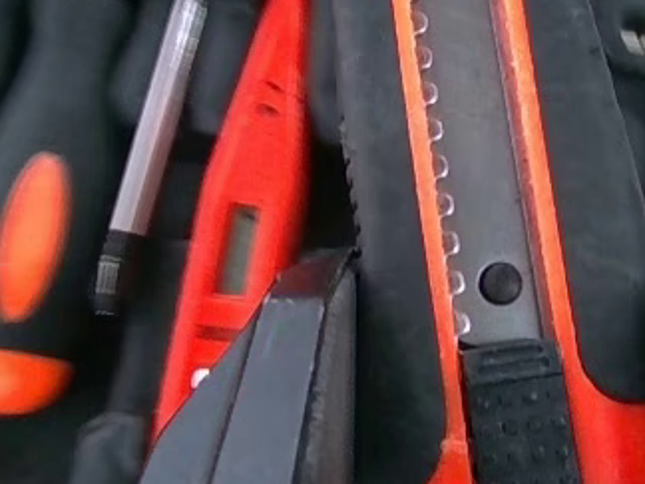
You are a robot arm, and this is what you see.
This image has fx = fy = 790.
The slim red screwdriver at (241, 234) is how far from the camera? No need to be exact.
That's 15 centimetres.
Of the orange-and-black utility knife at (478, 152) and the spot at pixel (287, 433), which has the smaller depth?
It looks like the spot at pixel (287, 433) is nearer.
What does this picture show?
A close-up of hand tools lying side by side on a dark surface, including an orange-and-black utility knife, a red pen-shaped tool with a small display window, a slim silver tool and a black-and-orange handle.
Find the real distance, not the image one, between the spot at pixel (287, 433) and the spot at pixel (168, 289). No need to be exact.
It's about 9 centimetres.
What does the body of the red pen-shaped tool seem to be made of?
Red plastic
